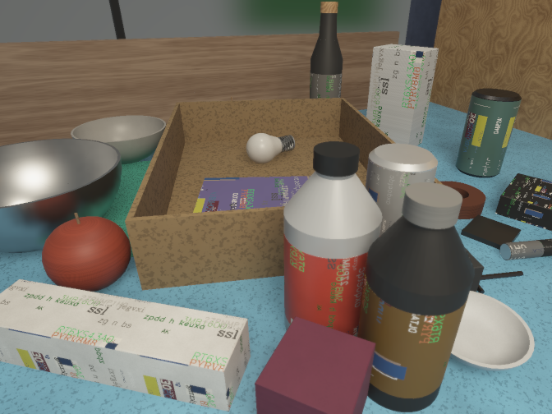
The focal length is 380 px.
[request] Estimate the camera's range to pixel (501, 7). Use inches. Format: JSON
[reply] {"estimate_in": 29.3}
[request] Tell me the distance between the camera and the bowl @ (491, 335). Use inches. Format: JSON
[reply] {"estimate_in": 11.5}
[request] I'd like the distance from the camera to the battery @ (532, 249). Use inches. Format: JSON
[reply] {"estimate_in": 14.7}
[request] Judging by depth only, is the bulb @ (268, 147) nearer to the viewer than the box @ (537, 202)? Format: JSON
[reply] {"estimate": false}
